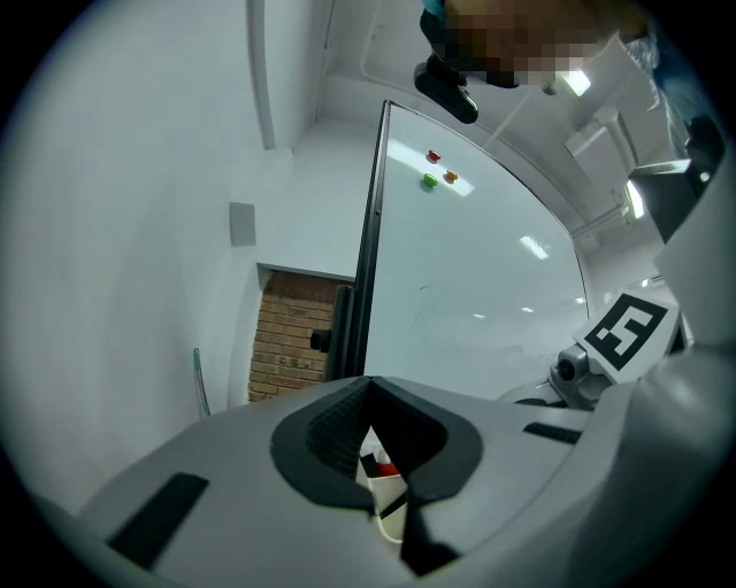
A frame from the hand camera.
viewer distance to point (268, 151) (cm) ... 79.7
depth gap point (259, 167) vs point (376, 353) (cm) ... 59.6
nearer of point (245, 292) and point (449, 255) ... point (449, 255)
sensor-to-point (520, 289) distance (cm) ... 27.8
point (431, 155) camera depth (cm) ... 28.9
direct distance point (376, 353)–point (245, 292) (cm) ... 83.8
